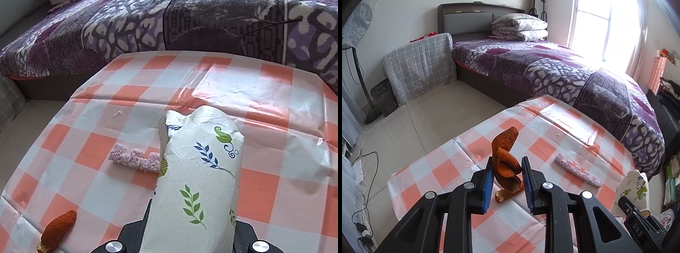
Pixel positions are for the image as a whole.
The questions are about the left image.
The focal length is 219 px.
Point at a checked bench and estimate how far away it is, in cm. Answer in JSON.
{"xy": [288, 190], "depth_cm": 21.5}
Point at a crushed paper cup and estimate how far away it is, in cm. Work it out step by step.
Location: (199, 183)
Opposite edges: (157, 182), (237, 199)
Apparent size = sqrt((237 - 157)^2 + (199 - 182)^2) = 82 px
True size: about 3.4 cm
Depth = focal length * true size / apparent size = 219 * 3.4 / 82 = 9.1 cm
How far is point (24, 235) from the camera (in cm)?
24.5
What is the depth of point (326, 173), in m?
0.208
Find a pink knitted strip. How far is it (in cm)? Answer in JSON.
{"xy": [135, 160], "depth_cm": 26.9}
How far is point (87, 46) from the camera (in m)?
0.542
